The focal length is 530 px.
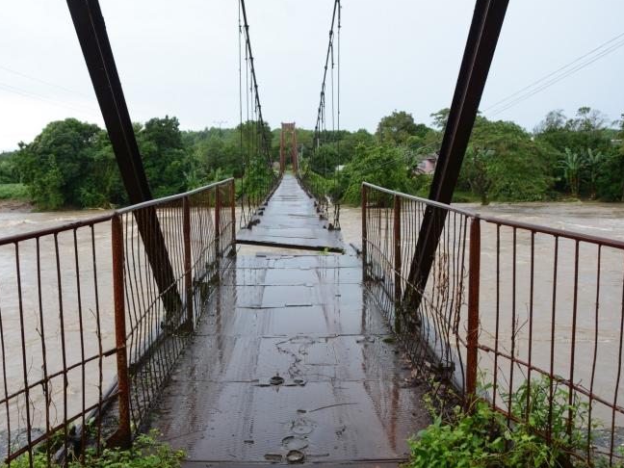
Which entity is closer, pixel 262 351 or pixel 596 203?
pixel 262 351

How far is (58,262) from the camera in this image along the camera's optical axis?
162cm

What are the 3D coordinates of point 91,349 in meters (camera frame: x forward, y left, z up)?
(6.67, 2.83, -1.48)

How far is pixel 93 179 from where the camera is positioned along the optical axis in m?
27.0

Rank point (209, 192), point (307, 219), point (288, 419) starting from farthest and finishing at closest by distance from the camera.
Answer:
1. point (307, 219)
2. point (209, 192)
3. point (288, 419)

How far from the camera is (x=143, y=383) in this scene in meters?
2.22

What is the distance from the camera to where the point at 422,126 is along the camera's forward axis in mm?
41610

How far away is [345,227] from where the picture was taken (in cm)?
1959

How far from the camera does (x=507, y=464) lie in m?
1.61

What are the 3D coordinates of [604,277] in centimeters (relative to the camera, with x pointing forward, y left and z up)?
(1184, -637, -96)

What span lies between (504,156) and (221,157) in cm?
1781

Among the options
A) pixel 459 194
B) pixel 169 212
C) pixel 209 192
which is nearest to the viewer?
pixel 169 212

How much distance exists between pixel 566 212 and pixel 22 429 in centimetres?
2571

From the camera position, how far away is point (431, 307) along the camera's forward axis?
100 inches

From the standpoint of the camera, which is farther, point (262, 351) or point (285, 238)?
point (285, 238)

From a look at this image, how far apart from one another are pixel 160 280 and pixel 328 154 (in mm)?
31745

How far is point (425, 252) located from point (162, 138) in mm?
26170

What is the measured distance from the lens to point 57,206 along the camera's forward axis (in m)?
27.7

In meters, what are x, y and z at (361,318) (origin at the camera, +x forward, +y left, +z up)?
(3.36, -0.31, -0.53)

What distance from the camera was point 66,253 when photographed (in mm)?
14977

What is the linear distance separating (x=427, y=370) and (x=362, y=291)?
1.63 metres

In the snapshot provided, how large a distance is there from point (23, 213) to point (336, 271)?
29063 millimetres

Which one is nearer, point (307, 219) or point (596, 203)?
point (307, 219)
